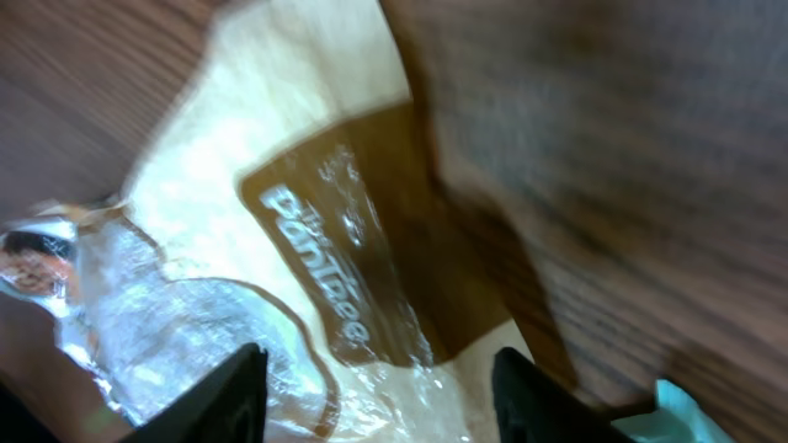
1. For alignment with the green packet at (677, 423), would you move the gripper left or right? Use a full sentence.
Relative to the end effector, the green packet at (677, 423) falls on the right.
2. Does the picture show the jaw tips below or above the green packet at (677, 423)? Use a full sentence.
In the picture, the jaw tips are above the green packet at (677, 423).
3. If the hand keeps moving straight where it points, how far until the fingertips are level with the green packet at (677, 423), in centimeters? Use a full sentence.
Projected onto the approach axis, the distance from the fingertips to the green packet at (677, 423) comes to 0.7cm.
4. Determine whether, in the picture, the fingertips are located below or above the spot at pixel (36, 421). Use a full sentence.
The fingertips appear above the spot at pixel (36, 421) in the picture.
